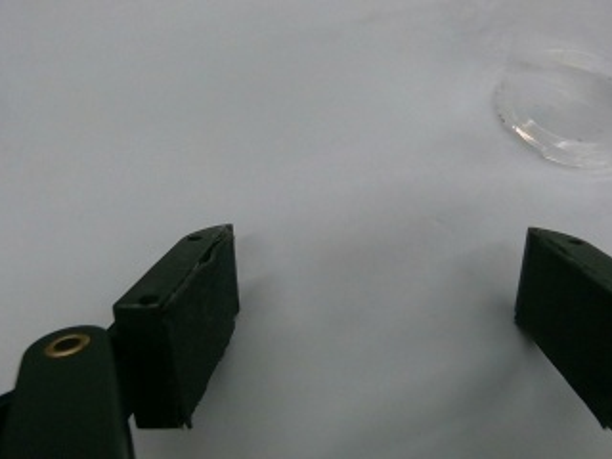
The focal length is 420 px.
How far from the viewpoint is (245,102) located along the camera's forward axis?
143 mm

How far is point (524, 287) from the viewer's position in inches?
3.35

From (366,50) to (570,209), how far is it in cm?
9.0

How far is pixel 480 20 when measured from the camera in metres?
0.158

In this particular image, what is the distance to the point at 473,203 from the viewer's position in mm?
117

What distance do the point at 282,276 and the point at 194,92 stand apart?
77 millimetres

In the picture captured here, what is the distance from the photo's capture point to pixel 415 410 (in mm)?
92

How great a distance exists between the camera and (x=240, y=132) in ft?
0.446

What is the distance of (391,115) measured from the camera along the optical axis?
0.446 feet

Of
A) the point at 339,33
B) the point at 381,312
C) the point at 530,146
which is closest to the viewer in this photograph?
the point at 381,312

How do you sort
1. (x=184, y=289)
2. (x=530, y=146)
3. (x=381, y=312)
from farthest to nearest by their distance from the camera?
(x=530, y=146)
(x=381, y=312)
(x=184, y=289)

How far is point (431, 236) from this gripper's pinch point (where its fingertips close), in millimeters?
18

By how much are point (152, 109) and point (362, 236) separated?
0.085 meters

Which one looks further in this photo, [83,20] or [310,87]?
[83,20]

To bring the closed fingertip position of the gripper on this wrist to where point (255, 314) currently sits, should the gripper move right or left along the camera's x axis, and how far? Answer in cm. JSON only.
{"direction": "left", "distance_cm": 3.1}

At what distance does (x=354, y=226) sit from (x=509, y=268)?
0.043 meters

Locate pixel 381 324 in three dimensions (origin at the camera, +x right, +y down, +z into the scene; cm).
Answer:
(1.9, 2.4, 10.2)

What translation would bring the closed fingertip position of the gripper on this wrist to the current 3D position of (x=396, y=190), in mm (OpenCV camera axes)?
(9, -19, 9)

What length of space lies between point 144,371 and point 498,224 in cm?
9.5

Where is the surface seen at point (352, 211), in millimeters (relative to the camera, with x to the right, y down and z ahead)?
(14, -5, 119)

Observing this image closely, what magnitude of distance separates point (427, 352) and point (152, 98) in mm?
121

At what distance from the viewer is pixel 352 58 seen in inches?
5.95

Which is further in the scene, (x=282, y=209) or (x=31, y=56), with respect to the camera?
(x=31, y=56)

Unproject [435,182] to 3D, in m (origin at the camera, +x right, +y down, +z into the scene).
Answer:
(0.039, -0.014, 0.122)

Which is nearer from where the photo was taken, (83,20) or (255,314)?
(255,314)

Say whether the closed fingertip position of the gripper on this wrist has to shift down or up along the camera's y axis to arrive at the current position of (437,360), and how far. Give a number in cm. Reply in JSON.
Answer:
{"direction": "down", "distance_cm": 2.4}

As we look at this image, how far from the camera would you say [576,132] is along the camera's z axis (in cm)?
12.6
